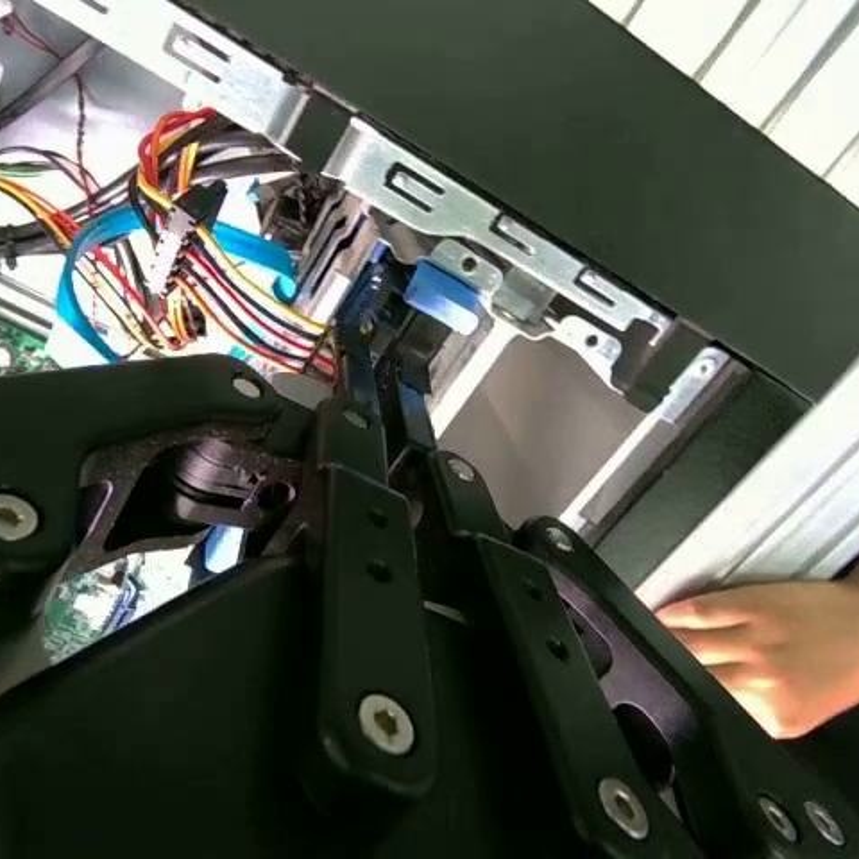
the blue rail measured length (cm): 1.8
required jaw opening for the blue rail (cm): 1.1
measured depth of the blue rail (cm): 16.2
